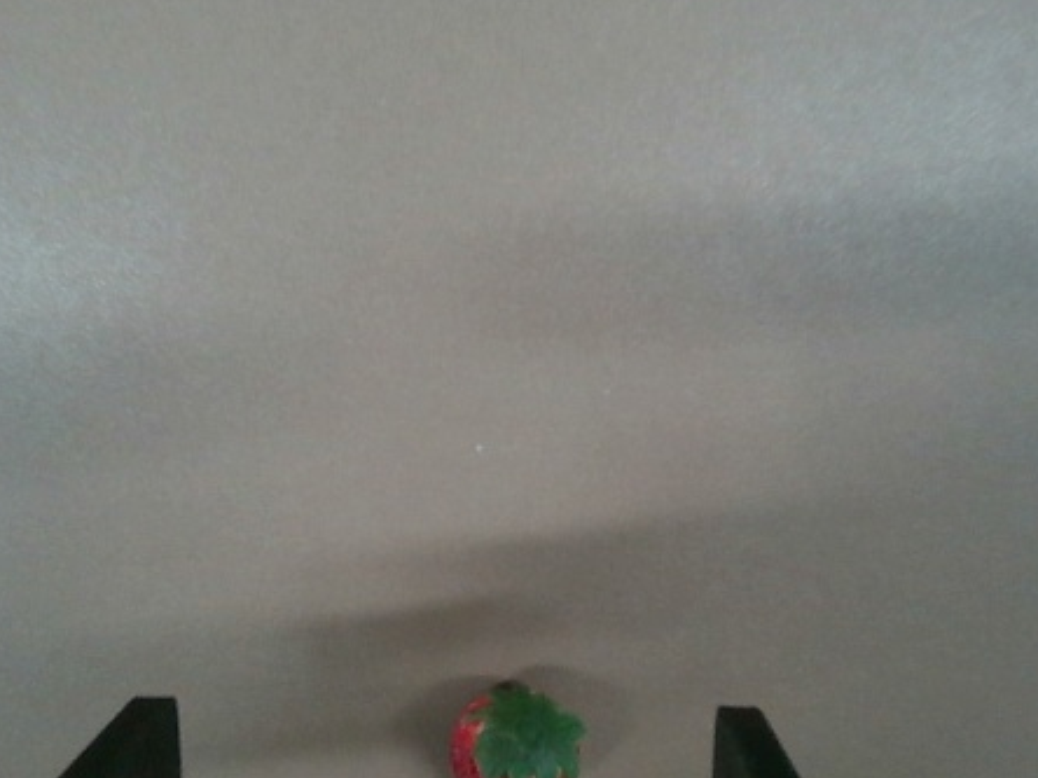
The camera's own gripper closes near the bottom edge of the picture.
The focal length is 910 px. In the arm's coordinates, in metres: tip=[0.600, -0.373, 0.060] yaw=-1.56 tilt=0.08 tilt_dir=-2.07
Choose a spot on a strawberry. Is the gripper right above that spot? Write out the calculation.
Strawberry: pixel (515, 748)
Going straight down, the gripper lands at: (447, 629)
Offset right in the image ≈ 0.016 m
Offset up in the image ≈ -0.024 m
Image right, in the arm's axes = (cos(yaw), sin(yaw)) = (cos(-1.56), sin(-1.56)) = (0.011, -1.000)
Image up, in the arm's axes = (-sin(yaw), cos(yaw)) = (1.000, 0.011)
Move = offset right · image right + offset up · image up = 0.016 · (0.011, -1.000) + (-0.024) · (1.000, 0.011) = (-0.024, -0.016) m
Target = tip + move = (0.600, -0.373) + (-0.024, -0.016) = (0.576, -0.389) m
Length of the move = √((-0.024)² + (-0.016)²) = 0.029 m
Lined up (within 0.02 m)? 0.029 ≥ 0.02, so no
